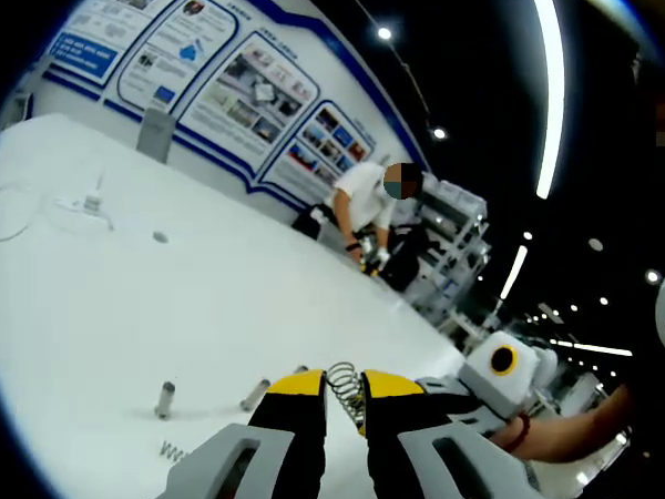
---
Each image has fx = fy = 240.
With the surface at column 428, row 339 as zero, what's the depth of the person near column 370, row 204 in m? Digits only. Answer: 0.51
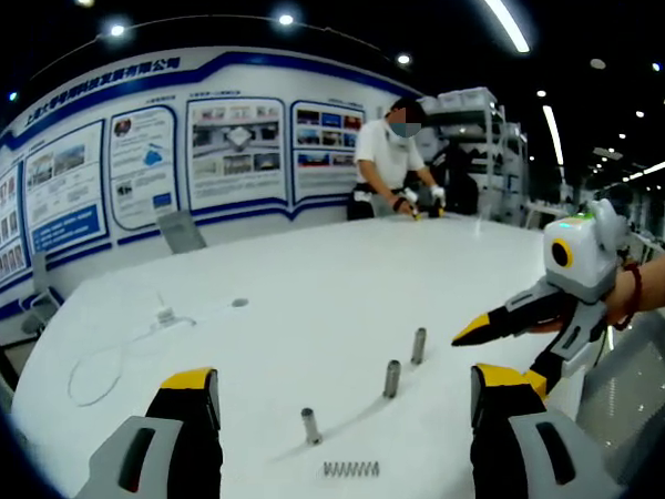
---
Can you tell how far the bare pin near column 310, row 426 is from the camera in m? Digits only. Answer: 0.17
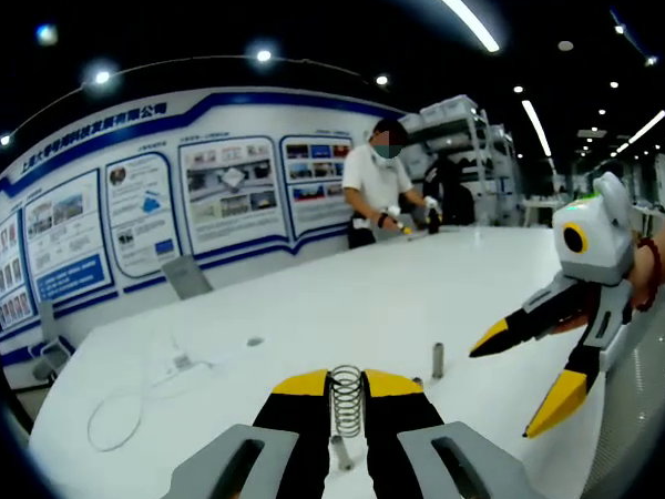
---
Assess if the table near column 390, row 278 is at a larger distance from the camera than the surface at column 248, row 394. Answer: Yes.
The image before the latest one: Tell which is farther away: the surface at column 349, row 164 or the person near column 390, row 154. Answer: surface at column 349, row 164
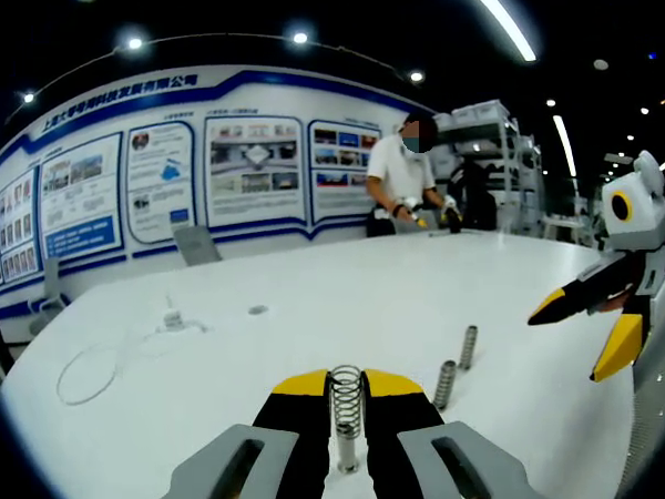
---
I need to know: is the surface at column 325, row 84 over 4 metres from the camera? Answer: No.
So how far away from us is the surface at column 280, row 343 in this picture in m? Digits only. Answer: 0.32
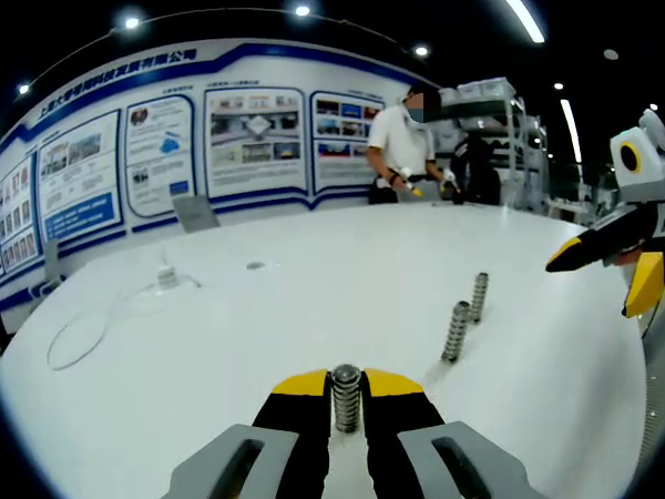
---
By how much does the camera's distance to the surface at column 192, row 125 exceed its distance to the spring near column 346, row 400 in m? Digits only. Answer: 1.44
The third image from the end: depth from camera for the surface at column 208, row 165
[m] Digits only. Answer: 1.83
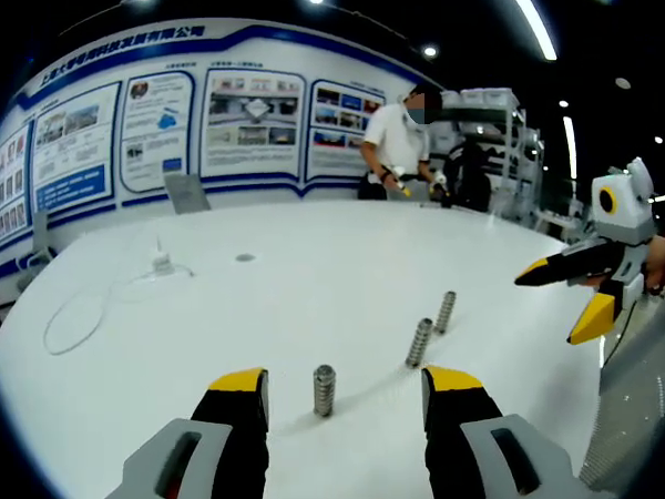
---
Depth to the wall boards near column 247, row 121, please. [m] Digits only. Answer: 1.76
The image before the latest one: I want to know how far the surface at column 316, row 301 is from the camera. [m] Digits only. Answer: 0.30
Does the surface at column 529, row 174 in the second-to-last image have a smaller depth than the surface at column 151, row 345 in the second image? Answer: No.
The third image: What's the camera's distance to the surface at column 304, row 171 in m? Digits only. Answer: 2.39
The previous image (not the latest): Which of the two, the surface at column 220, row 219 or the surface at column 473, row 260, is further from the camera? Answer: surface at column 220, row 219
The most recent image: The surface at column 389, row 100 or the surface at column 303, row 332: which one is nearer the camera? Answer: surface at column 303, row 332
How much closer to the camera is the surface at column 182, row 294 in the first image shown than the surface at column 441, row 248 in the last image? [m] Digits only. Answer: 0.27
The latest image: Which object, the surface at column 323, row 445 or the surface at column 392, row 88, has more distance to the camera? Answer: surface at column 392, row 88
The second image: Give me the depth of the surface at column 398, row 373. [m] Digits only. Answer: 0.23
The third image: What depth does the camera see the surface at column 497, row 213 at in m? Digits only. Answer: 2.32
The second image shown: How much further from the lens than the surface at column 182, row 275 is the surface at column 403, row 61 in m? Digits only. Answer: 1.49
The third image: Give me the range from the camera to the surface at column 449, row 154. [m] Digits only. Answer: 3.36
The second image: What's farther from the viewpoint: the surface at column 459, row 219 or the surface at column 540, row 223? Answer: surface at column 540, row 223
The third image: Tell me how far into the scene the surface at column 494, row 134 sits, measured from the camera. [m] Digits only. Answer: 2.48
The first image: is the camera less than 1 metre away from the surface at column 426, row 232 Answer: No.
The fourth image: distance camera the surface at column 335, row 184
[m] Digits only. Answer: 2.41
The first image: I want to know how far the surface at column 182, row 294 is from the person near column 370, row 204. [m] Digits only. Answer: 1.44
